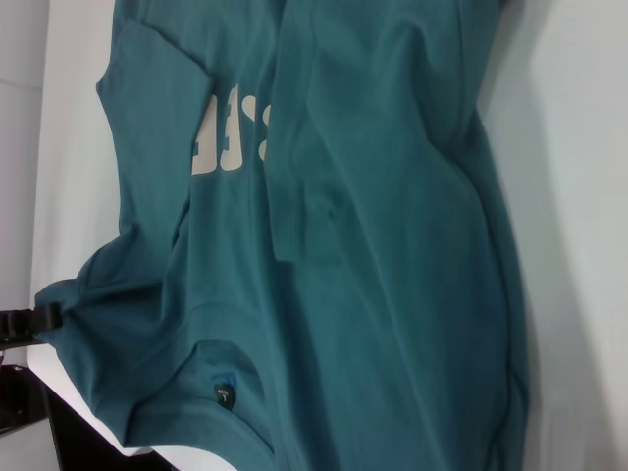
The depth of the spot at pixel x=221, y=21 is 41 centimeters.
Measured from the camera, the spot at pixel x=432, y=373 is 20 centimeters away.
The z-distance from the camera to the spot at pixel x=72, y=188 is 72 centimeters.
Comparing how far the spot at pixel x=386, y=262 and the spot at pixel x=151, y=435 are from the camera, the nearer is the spot at pixel x=386, y=262.
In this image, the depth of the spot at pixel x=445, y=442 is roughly 20 centimeters.
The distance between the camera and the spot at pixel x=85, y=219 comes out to 66 centimeters.
